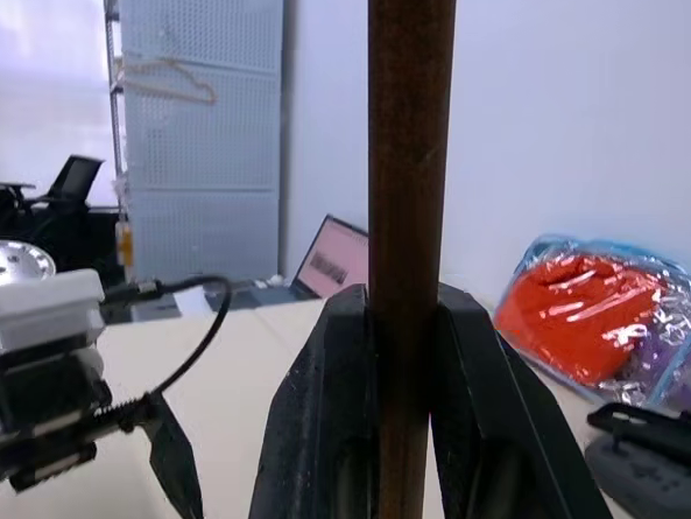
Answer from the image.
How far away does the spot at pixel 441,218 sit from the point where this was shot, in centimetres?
The camera is separated from the spot at pixel 441,218 by 7.5 cm.
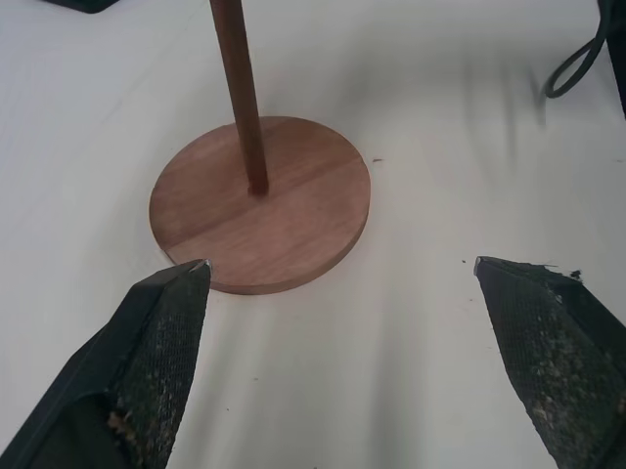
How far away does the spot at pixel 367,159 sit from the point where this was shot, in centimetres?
The camera is separated from the spot at pixel 367,159 by 26.4 cm.
